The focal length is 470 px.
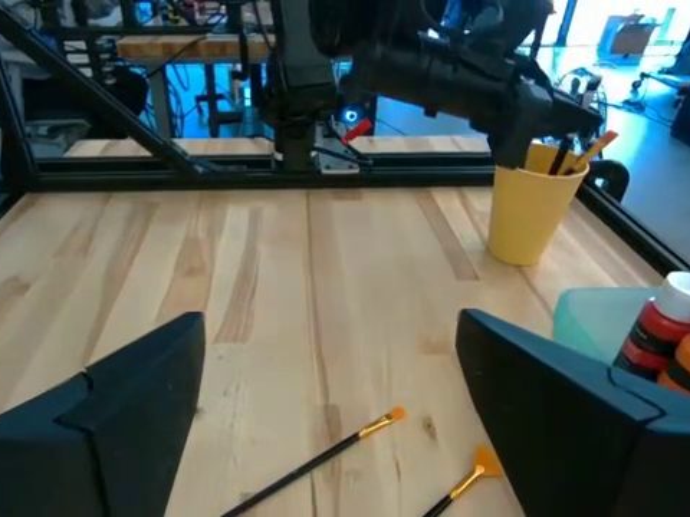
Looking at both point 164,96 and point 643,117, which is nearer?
point 164,96

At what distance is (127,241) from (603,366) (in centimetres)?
50.5

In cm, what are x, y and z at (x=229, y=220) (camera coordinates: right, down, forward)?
(-13.9, -4.6, 54.7)

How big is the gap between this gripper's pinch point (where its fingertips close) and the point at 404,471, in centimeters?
23.1

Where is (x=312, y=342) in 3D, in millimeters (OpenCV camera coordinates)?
(-28, 70, 391)

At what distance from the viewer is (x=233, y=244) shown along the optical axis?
0.504 meters

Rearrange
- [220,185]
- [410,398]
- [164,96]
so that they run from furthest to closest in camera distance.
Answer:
[164,96]
[220,185]
[410,398]

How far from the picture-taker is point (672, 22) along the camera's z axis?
13.147 feet

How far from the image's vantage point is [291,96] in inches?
21.24

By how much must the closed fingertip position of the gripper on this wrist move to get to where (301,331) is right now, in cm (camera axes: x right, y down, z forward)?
(-3.8, 4.5, 29.1)

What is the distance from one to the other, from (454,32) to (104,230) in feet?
1.369

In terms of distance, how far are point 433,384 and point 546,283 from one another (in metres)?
0.187

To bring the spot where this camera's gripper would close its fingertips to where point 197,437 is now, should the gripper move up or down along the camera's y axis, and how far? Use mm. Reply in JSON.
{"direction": "down", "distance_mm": 105}

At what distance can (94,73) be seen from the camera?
1.502m

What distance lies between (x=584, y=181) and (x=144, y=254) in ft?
1.814

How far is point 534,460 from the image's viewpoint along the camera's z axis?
3.30 inches

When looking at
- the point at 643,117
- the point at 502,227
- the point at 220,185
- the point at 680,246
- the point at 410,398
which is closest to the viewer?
the point at 410,398

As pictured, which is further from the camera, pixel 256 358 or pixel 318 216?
pixel 318 216

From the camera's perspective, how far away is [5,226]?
509mm

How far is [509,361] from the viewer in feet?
0.293

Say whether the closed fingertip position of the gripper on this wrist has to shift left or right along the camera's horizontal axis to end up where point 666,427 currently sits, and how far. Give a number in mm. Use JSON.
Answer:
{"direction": "right", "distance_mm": 41}

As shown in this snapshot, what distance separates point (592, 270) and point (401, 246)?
19.2cm

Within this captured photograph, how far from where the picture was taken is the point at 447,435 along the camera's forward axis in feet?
1.079

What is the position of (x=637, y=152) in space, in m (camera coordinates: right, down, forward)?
(1.749, -0.637, 2.978)

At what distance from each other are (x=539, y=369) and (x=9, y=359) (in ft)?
1.343

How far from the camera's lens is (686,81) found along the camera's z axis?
135.66 inches

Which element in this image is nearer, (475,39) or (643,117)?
(475,39)
